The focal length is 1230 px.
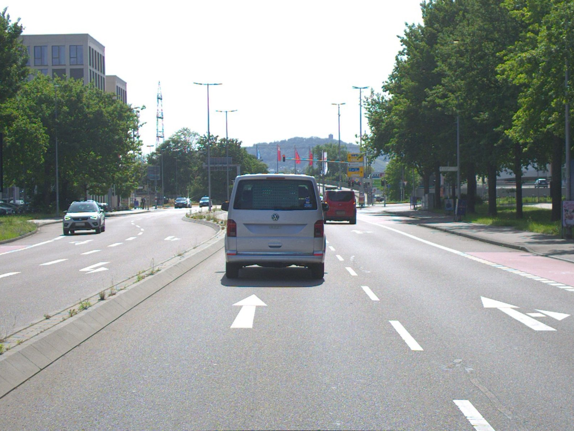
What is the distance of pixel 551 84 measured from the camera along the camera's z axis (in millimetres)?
43936

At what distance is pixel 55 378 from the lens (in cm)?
1032

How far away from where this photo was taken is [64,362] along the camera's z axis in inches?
438

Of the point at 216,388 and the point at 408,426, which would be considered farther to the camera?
the point at 216,388

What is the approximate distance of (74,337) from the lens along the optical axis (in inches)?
484

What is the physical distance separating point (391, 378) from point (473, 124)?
62942mm

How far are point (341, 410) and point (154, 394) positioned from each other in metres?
1.50

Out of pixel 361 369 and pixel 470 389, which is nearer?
pixel 470 389

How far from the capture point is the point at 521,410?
889 centimetres

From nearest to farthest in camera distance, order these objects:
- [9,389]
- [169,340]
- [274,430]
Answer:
[274,430], [9,389], [169,340]

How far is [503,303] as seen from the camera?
60.4 ft

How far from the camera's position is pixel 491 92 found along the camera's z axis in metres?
61.8

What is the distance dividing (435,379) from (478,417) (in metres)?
1.91

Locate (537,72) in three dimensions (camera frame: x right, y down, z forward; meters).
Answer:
(8.11, -4.60, 39.82)

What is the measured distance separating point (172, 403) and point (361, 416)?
1449 millimetres

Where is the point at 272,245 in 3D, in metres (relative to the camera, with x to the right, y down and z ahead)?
(-0.25, 0.53, 21.59)

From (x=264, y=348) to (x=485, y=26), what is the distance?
54.4 m

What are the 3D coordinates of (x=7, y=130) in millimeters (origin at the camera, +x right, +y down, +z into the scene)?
(-14790, -4437, 65092)

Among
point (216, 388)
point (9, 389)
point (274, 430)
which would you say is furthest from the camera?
point (216, 388)

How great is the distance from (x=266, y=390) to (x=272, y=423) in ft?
4.61

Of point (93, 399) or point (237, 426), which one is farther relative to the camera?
point (93, 399)

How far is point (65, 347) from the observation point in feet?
38.5

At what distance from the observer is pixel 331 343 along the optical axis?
13.1 m
